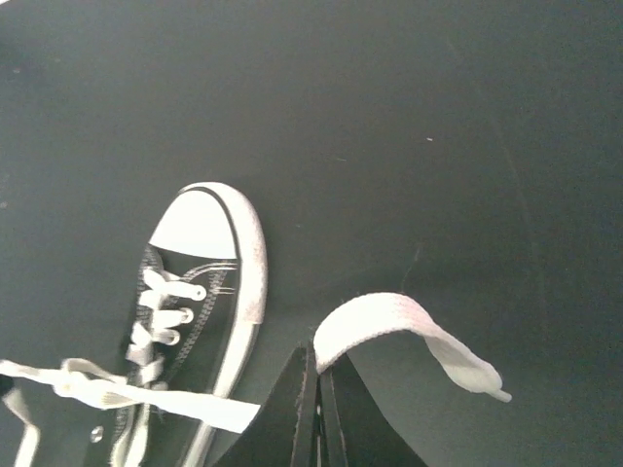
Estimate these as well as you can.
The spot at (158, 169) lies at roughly 33.7 cm from the camera.
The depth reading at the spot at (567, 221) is 20.0 cm.
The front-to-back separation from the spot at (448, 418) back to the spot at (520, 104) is 4.2 cm.
